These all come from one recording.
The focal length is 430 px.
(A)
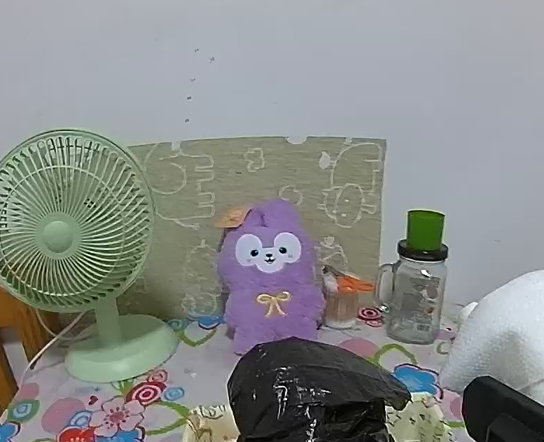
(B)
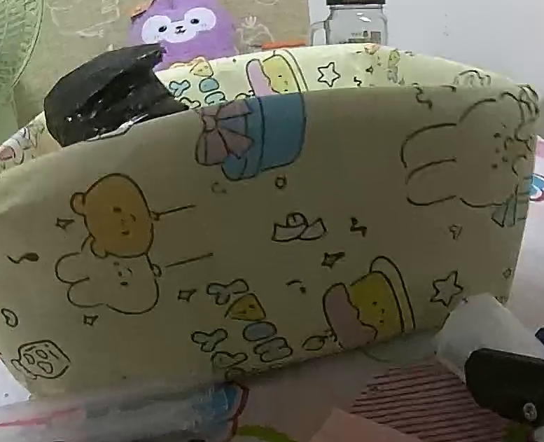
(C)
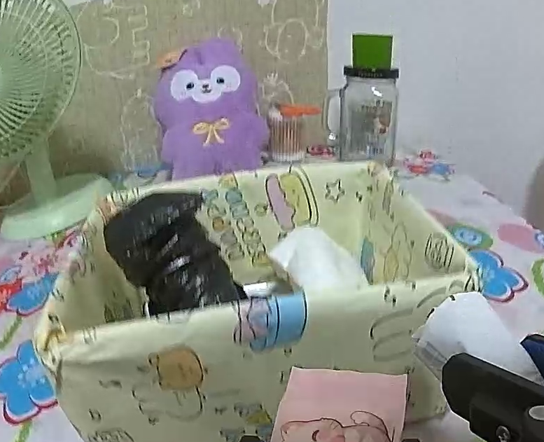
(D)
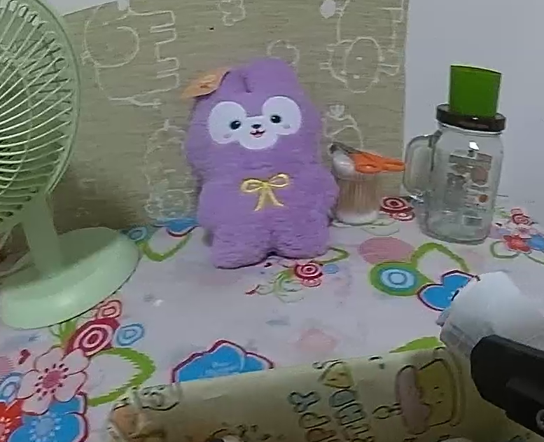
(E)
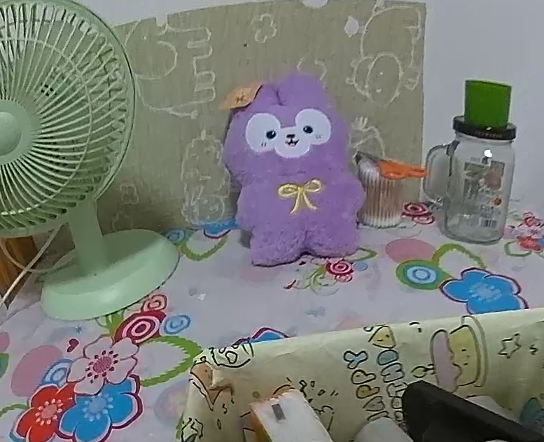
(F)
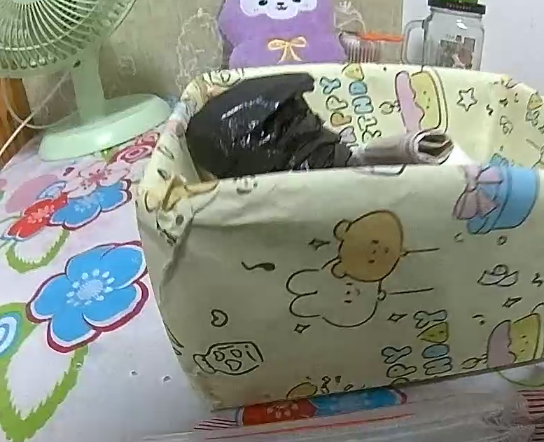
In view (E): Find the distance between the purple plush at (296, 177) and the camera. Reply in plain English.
The distance from the camera to the purple plush at (296, 177) comes out to 17.4 in.

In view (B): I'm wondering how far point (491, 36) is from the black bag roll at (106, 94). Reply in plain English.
In the real scene, the black bag roll at (106, 94) and point (491, 36) are separated by 28.4 in, point to point.

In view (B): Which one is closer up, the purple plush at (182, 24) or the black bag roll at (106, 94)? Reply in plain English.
Between the purple plush at (182, 24) and the black bag roll at (106, 94), the lens is nearest to the black bag roll.

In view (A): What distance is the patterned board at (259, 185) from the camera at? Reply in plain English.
The patterned board at (259, 185) appears at a camera distance of 26.3 in.

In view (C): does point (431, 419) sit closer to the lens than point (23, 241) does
yes

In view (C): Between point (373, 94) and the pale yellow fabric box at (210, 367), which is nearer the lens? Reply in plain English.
Of the pale yellow fabric box at (210, 367) and point (373, 94), nearest the camera position is the pale yellow fabric box at (210, 367).

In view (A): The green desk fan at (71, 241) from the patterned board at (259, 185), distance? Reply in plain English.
Going straight from the green desk fan at (71, 241) to the patterned board at (259, 185) covers 12.4 in.

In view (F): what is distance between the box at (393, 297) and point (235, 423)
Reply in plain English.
The Euclidean distance from the box at (393, 297) to point (235, 423) measures 3.2 in.

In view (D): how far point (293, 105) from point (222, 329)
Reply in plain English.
Point (293, 105) and point (222, 329) are 9.3 in apart.

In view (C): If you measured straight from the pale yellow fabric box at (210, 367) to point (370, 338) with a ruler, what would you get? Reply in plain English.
The pale yellow fabric box at (210, 367) and point (370, 338) are 2.6 in apart.

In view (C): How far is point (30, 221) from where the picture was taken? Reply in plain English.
The distance from the camera to point (30, 221) is 19.4 in.

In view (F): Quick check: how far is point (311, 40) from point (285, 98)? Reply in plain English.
Measured point to point, point (311, 40) and point (285, 98) are 14.1 in apart.

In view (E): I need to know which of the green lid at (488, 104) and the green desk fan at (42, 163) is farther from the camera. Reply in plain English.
Of the green lid at (488, 104) and the green desk fan at (42, 163), the camera is farther from the green lid.

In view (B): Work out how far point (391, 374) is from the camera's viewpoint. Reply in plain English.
The z-distance from the camera to point (391, 374) is 5.7 in.

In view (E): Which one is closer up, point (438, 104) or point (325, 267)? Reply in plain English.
For point (438, 104) versus point (325, 267), closer to the camera is point (325, 267).

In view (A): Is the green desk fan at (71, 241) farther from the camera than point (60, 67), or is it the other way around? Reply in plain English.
Between the green desk fan at (71, 241) and point (60, 67), the object deeper in the scene is point (60, 67).

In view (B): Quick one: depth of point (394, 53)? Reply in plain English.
Point (394, 53) lies at roughly 8.6 in from the camera.

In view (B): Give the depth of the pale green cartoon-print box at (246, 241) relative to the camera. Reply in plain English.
The z-distance from the camera to the pale green cartoon-print box at (246, 241) is 4.8 in.

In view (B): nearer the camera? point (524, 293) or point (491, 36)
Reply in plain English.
The nearer to the camera, of point (524, 293) and point (491, 36), is point (524, 293).

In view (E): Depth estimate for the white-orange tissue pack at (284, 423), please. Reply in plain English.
From the lens, the white-orange tissue pack at (284, 423) is about 6.7 in away.

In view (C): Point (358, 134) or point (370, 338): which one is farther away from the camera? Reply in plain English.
Of the pair point (358, 134) and point (370, 338), the one farther out is point (358, 134).

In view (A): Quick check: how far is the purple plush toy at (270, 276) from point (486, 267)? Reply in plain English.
distance from the purple plush toy at (270, 276) to point (486, 267) is roughly 16.3 in

